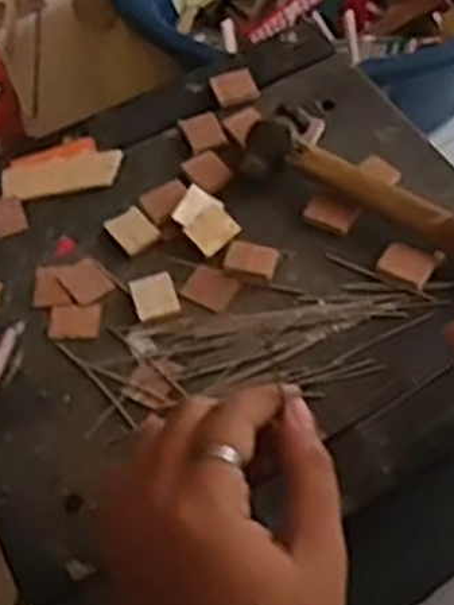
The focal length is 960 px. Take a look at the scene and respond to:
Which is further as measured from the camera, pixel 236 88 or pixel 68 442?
pixel 236 88

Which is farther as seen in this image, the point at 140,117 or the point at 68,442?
the point at 140,117

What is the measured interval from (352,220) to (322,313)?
0.181 ft

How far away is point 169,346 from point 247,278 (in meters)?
0.05

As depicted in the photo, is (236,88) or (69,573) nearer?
(69,573)

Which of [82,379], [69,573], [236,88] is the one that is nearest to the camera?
[69,573]

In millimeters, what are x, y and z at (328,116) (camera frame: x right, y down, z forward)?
(57, -105, 535)

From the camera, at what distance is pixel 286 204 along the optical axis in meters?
0.49

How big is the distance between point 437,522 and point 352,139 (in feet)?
0.76

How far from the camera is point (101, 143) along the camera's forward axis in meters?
0.53

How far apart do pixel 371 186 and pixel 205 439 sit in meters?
0.20

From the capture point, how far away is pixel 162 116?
0.54 meters

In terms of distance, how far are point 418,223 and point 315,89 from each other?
0.12 metres

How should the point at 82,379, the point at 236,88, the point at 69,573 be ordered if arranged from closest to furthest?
the point at 69,573 → the point at 82,379 → the point at 236,88

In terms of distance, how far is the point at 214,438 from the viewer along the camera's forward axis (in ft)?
1.07

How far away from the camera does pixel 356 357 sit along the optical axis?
44.1 cm

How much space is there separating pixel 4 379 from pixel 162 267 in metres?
0.09

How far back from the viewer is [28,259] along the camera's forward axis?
0.49 m

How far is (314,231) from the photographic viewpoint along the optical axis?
0.48m

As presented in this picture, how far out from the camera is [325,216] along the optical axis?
0.48 meters

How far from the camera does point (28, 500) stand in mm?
417

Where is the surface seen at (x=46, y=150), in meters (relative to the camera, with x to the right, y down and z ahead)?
(-0.099, -0.084, 0.533)

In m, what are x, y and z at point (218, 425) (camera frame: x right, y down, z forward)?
(-0.002, 0.041, 0.331)
